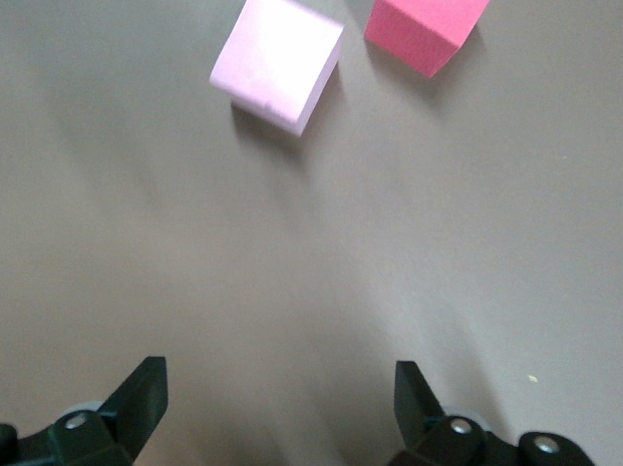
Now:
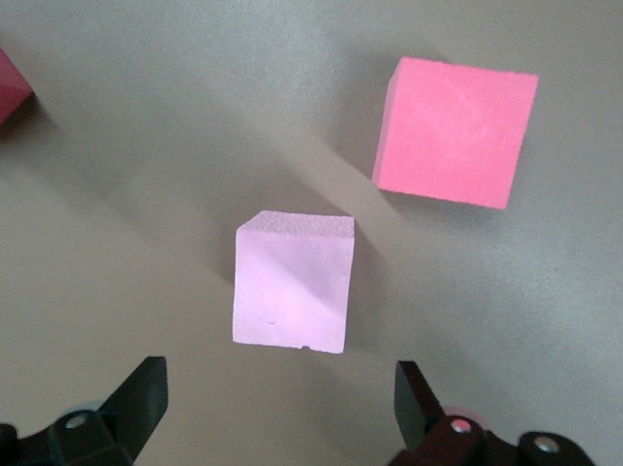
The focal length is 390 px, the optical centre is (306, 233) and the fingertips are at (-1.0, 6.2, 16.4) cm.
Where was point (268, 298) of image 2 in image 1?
[254, 50]
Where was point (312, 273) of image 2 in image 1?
[297, 43]
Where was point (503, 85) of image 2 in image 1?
out of view
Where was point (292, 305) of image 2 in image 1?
[271, 63]
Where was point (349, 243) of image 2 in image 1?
[337, 32]
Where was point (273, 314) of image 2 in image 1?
[252, 65]
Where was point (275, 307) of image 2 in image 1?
[256, 60]
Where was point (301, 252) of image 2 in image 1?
[296, 22]
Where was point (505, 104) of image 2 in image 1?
out of view
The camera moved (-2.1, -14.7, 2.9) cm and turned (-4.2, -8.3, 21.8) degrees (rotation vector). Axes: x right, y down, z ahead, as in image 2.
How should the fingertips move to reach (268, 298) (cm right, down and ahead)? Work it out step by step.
In image 1: (254, 50)
Lens distortion: small
Corrected for the turn = (254, 50) rotated by (4.2, 8.3, -21.8) degrees = (238, 42)
Shift in y = 42 - 298 = -256 px
Pixels from centre = 42 - 233 = -191 px
Depth = (focal length * move down - pixels from centre * move ahead) / shift = (390 * (-14.7) - (-191) * 2.9) / (-256) = (-5733 - (-553.9)) / (-256) = -5179.1 / (-256) = 20.2 cm
Right of the camera = (x - centre x) * depth / focal length = (268 - 306) * 20.2 / 390 = -2.0 cm
Down from the camera = (y - centre y) * depth / focal length = (298 - 233) * 20.2 / 390 = 3.4 cm
From the fingertips = (right, down, depth) - fingertips = (-2.0, 3.4, 20.2) - (-1.0, 6.2, 16.4) = (-1.0, -2.8, 3.8) cm
Between the fingers? no
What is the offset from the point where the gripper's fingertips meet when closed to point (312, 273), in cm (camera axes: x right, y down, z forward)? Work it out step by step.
In image 1: (297, 43)
Lens distortion: small
Corrected for the turn = (297, 43) rotated by (4.2, 8.3, -21.8) degrees = (275, 15)
Shift in y = 15 - 273 = -258 px
Pixels from centre = 15 - 233 = -218 px
Depth = (focal length * move down - pixels from centre * move ahead) / shift = (390 * (-14.7) - (-218) * 2.9) / (-258) = (-5733 - (-632.2)) / (-258) = -5100.8 / (-258) = 19.8 cm
Right of the camera = (x - centre x) * depth / focal length = (312 - 306) * 19.8 / 390 = 0.3 cm
Down from the camera = (y - centre y) * depth / focal length = (273 - 233) * 19.8 / 390 = 2.0 cm
From the fingertips = (right, down, depth) - fingertips = (0.3, 2.0, 19.8) - (-1.0, 6.2, 16.4) = (1.3, -4.2, 3.4) cm
Between the fingers? no
